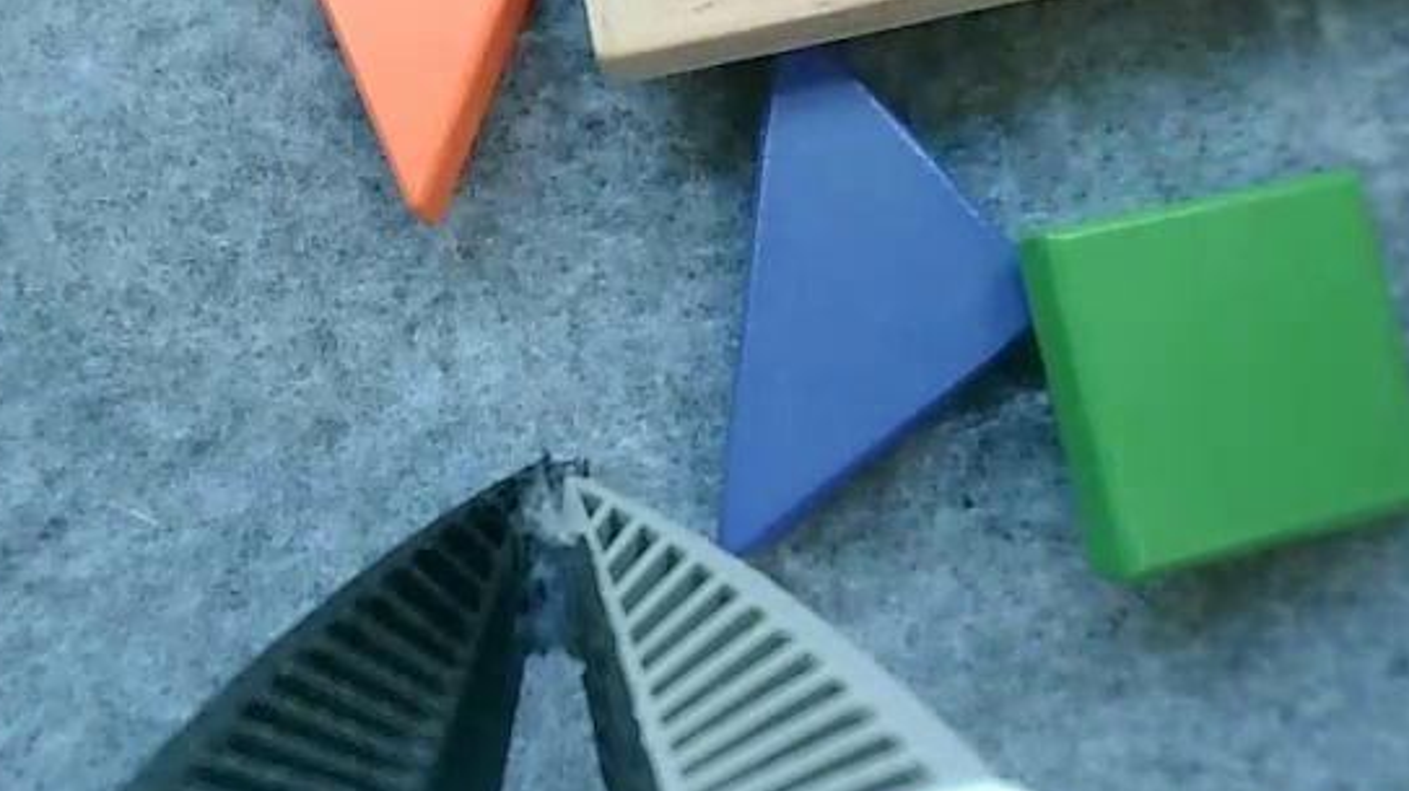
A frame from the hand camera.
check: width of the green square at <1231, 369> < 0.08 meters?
yes

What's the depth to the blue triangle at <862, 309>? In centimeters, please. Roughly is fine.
The depth is 13 centimeters.

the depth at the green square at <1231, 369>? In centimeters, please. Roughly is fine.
11 centimeters.

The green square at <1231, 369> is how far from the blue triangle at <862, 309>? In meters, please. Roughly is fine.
About 0.04 meters.

